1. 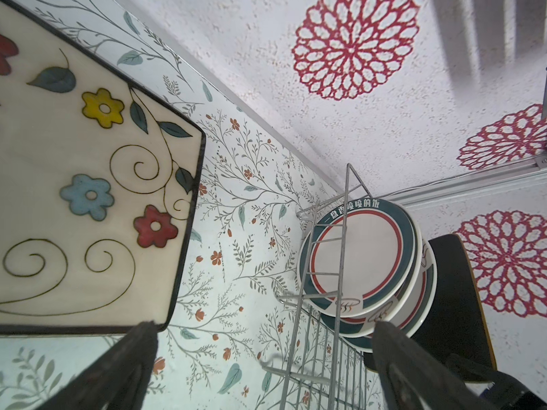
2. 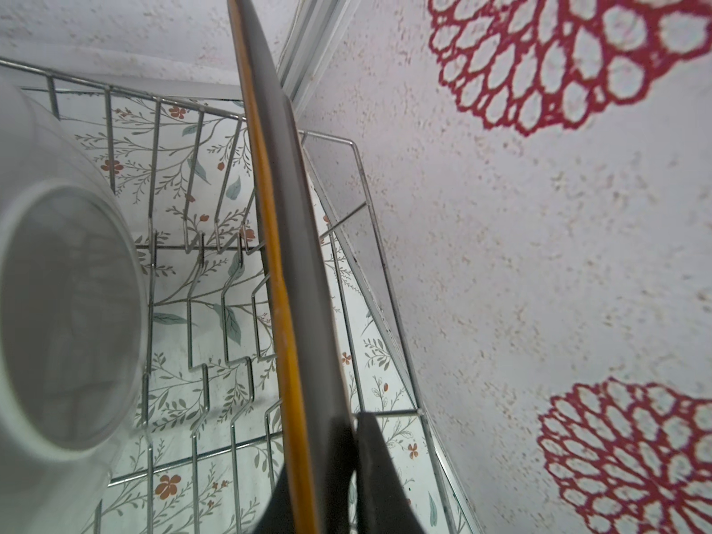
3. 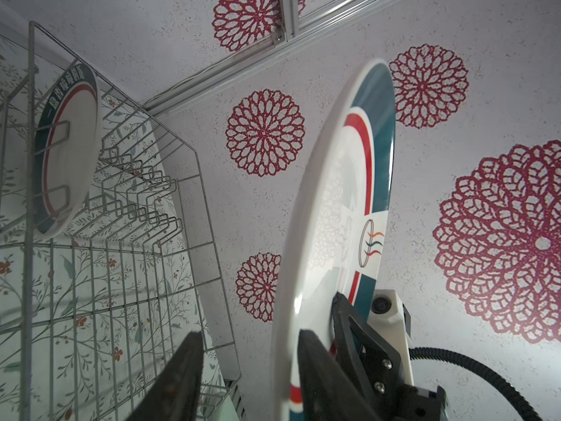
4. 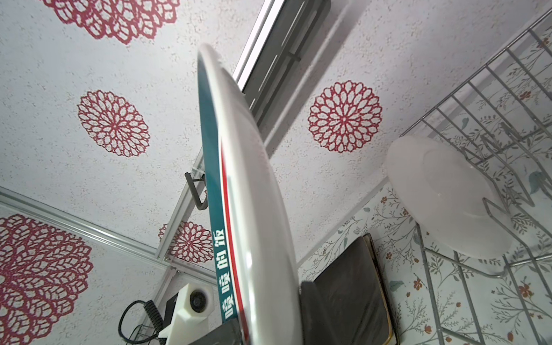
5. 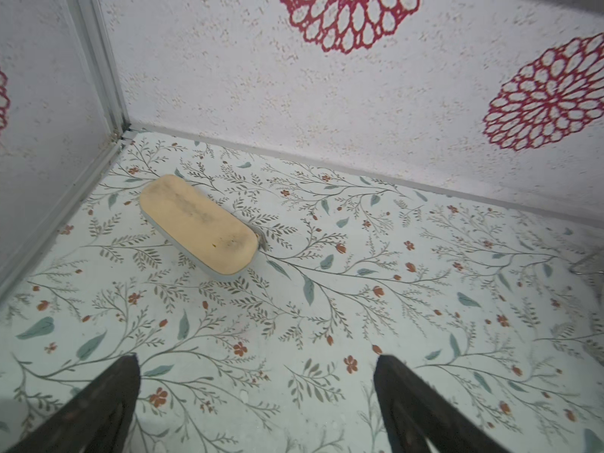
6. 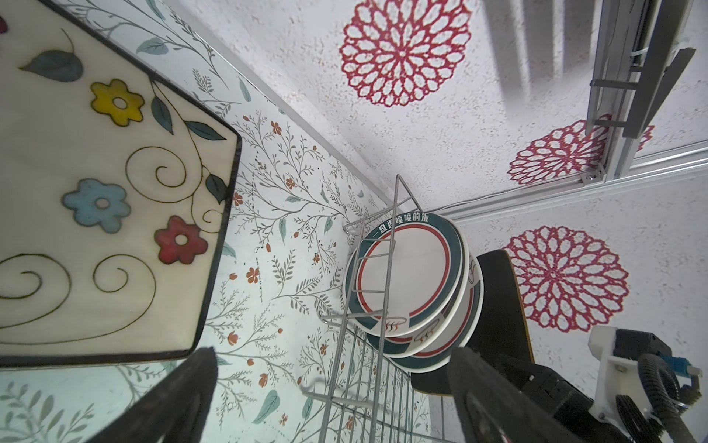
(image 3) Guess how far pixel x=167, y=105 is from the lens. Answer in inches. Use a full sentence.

Pixel x=167, y=105 lies at roughly 24.2 in from the camera.

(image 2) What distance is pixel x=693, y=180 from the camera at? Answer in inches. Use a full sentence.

The camera sees pixel x=693, y=180 at a depth of 7.7 in.

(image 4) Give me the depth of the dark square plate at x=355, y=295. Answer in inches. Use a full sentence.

Along the camera's viewing axis, the dark square plate at x=355, y=295 is 18.5 in out.

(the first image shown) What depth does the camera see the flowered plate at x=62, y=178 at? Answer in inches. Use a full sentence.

The range from the camera to the flowered plate at x=62, y=178 is 7.0 in.

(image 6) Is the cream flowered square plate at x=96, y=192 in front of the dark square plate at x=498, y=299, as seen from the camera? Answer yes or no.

Yes.

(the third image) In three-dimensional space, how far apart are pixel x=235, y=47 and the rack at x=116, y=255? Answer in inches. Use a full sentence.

Taking depth into account, pixel x=235, y=47 and the rack at x=116, y=255 are 20.1 in apart.

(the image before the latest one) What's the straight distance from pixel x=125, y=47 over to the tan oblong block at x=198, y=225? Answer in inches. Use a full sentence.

The tan oblong block at x=198, y=225 lies at a distance from pixel x=125, y=47 of about 13.5 in.

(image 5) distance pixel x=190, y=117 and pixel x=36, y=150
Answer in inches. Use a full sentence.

As the crow flies, pixel x=190, y=117 to pixel x=36, y=150 is 10.0 in.

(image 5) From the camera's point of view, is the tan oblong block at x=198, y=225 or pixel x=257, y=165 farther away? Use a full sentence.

When pixel x=257, y=165 and the tan oblong block at x=198, y=225 are compared by camera distance, the farther is pixel x=257, y=165.

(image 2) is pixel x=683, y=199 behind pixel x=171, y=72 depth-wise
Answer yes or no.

No.

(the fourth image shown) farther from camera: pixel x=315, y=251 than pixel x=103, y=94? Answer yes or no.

Yes.

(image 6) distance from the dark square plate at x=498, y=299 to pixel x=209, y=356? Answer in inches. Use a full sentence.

The dark square plate at x=498, y=299 and pixel x=209, y=356 are 16.5 in apart.

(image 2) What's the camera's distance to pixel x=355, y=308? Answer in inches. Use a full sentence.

Judging by eye, pixel x=355, y=308 is 13.6 in from the camera.

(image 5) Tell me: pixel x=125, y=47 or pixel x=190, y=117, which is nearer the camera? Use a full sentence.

Pixel x=125, y=47 and pixel x=190, y=117 differ in depth, and the closer of them is pixel x=125, y=47.

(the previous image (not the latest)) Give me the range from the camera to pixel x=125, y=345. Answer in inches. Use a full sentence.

The estimated depth of pixel x=125, y=345 from the camera is 9.6 in.

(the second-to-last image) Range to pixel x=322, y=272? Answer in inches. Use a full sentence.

Looking through the camera, pixel x=322, y=272 is about 14.4 in away.

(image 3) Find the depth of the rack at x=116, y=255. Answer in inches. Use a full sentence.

Measured from the camera, the rack at x=116, y=255 is 14.4 in away.

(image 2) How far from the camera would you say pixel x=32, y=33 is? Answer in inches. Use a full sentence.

Seen from the camera, pixel x=32, y=33 lies at a depth of 9.8 in.

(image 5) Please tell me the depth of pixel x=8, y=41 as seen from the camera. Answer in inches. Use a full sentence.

The distance from the camera to pixel x=8, y=41 comes out to 9.8 in.

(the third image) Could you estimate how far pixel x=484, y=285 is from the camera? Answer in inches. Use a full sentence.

The z-distance from the camera to pixel x=484, y=285 is 22.2 in.

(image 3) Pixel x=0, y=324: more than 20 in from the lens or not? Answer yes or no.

No.

